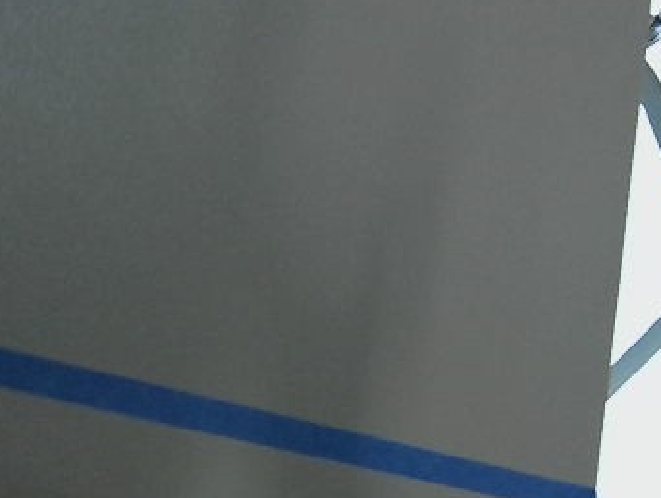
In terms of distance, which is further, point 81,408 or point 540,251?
point 540,251

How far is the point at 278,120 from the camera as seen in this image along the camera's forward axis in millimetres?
327

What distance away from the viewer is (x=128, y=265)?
11.54 inches

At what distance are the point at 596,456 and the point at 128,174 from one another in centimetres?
22.3

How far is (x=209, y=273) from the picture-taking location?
0.31 meters

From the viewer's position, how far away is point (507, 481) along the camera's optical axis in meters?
0.35

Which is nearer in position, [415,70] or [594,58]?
[415,70]

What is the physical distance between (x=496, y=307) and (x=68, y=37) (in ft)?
0.63

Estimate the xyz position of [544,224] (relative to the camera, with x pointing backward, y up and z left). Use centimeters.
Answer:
(-37.8, 1.0, -9.1)

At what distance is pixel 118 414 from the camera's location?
28.4cm

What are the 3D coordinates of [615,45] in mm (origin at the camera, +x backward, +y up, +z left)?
(-414, 96, -134)

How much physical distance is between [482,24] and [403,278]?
0.12 m

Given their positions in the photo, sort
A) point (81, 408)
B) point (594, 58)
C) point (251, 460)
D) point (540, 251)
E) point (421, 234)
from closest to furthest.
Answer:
point (81, 408) → point (251, 460) → point (421, 234) → point (540, 251) → point (594, 58)

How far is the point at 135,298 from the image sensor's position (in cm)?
29.3

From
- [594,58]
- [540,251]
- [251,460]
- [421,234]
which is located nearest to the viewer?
[251,460]

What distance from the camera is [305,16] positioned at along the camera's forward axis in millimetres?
339

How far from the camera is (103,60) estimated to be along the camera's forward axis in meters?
0.30

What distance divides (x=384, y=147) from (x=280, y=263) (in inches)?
2.59

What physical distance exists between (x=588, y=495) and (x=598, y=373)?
0.05 m

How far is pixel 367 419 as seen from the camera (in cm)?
32.5

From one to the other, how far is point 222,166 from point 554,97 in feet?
0.53

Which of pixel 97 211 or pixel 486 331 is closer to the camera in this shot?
pixel 97 211

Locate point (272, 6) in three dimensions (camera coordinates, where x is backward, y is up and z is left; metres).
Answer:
(-0.333, 0.091, 0.022)
